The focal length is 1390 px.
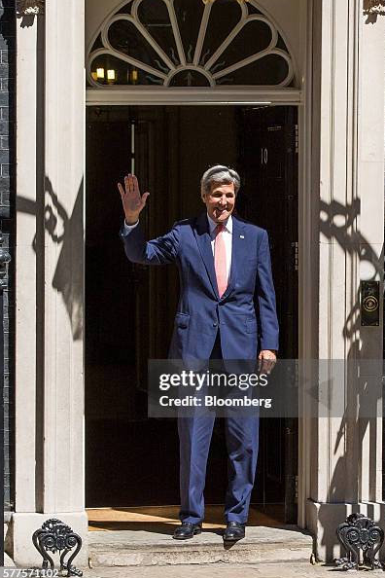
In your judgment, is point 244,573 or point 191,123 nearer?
point 244,573

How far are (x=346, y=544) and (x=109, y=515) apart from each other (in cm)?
167

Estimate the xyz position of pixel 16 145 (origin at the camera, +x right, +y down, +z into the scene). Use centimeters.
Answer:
(-103, -84, 809)

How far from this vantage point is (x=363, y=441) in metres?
8.35

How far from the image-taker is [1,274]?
25.3 ft

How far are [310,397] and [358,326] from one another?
54 cm

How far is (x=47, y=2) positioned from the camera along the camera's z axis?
798cm

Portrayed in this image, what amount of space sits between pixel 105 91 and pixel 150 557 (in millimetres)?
2825

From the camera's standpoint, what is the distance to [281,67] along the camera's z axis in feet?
28.5

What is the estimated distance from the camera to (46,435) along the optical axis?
26.6 ft

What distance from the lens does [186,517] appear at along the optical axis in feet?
27.6

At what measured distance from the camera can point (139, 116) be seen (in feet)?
37.4

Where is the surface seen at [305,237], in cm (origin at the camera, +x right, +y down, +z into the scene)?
(69, -31, 847)

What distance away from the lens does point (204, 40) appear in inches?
339

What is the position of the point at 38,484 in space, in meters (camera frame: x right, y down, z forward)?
(-0.91, 1.15, 8.16)

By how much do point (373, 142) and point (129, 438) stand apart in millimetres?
3914

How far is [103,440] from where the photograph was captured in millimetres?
11133

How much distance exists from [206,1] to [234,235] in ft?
4.63

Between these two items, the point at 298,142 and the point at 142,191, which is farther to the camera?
the point at 142,191

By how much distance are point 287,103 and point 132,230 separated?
1.37 meters

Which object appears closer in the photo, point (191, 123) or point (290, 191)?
point (290, 191)
